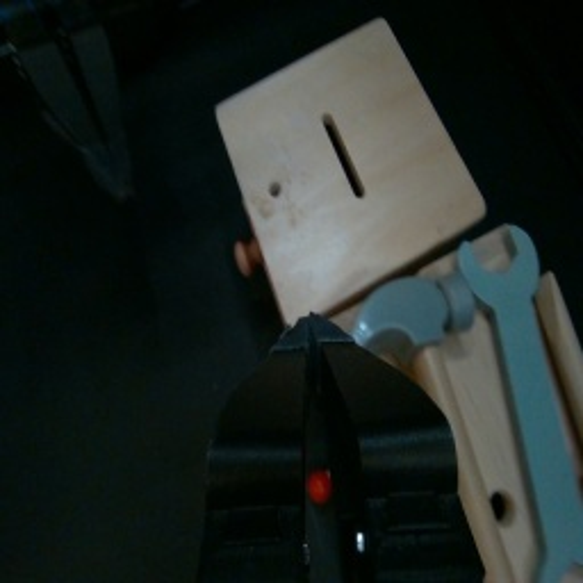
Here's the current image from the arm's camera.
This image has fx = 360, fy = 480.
Input: Using depth, how far is pixel [579, 130] from pixel [267, 395]?
(1) 0.290 m
(2) 0.733 m
(3) 0.462 m
Output: 3
Input: Give an estimate of the distance between pixel [322, 288] and pixel [370, 212].
(1) 0.052 m
(2) 0.029 m
Output: 1
Input: Say the depth of pixel [158, 319].
(1) 0.145 m
(2) 0.089 m
(3) 0.388 m
(4) 0.238 m
Output: 3
